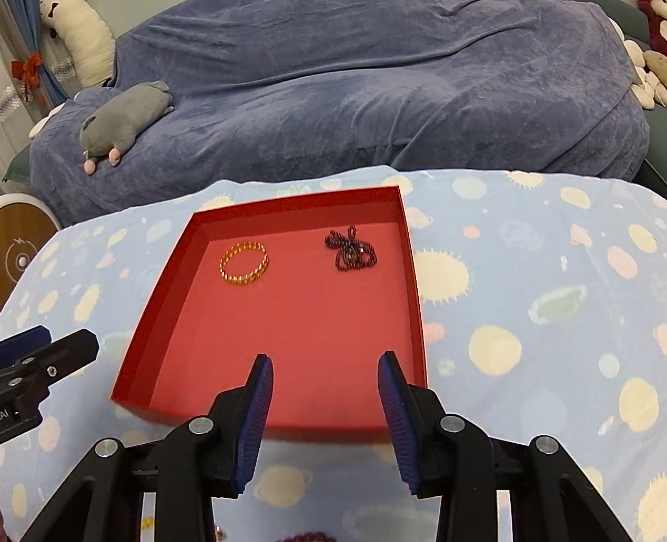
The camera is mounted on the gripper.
Judge whether pixel (219, 155) lies more than 100 centimetres away from the camera. Answer: nope
Estimate depth: pixel (490, 333). [centimetres] No need to be exact. Just the number. Answer: 25
Based on this photo, what's the distance between pixel (64, 199) and pixel (219, 155) in centimetres? No need to be exact. Just the number. Answer: 73
